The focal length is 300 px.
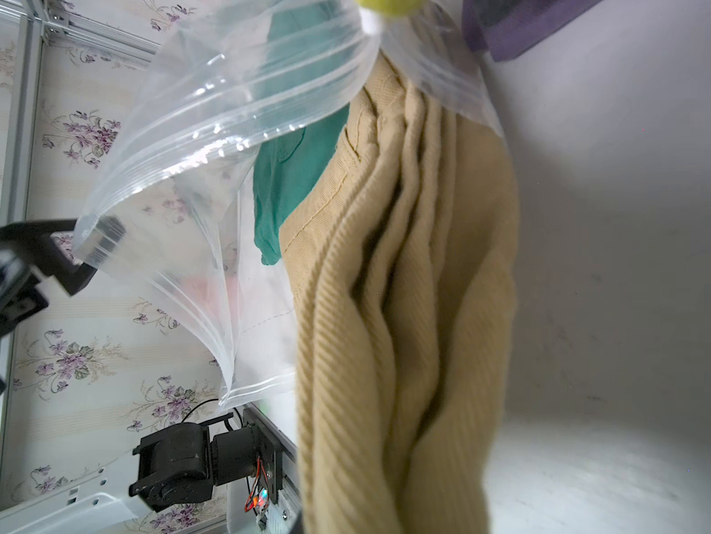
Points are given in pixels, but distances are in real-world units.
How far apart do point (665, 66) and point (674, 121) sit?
1.7cm

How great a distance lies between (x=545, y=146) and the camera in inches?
4.78

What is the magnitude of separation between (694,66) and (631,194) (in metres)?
0.036

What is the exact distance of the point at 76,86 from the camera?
669 millimetres

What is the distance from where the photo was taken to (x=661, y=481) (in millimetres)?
93

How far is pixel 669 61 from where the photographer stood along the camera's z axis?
0.092m

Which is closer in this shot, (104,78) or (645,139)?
(645,139)

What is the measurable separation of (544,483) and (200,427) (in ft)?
1.500

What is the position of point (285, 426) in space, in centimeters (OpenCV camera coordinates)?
(-8.8, 18.8, 38.5)

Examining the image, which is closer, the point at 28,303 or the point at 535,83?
the point at 535,83

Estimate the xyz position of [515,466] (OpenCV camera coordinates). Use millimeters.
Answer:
(71, 83, 133)

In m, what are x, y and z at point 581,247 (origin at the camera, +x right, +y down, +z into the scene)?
(0.085, -0.007, 0.112)

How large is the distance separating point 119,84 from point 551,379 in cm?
96.3

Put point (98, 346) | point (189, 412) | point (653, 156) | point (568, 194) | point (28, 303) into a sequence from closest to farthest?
point (653, 156) → point (568, 194) → point (28, 303) → point (98, 346) → point (189, 412)

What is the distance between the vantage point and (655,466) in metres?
0.094

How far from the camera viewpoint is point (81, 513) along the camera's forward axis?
13.93 inches

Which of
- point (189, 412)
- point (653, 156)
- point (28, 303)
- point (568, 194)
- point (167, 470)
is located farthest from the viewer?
point (189, 412)

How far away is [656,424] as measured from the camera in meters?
0.094

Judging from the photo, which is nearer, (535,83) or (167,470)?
(535,83)

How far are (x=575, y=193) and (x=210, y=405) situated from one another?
2.729 feet

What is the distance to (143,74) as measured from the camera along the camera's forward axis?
73.6 centimetres

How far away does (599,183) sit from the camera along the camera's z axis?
0.349 feet

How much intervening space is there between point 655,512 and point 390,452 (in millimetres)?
97
